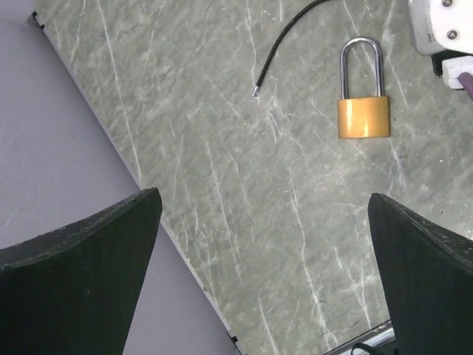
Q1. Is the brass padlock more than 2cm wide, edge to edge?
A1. Yep

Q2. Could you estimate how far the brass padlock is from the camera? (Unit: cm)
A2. 40.1cm

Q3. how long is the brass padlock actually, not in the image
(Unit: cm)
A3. 11.4cm

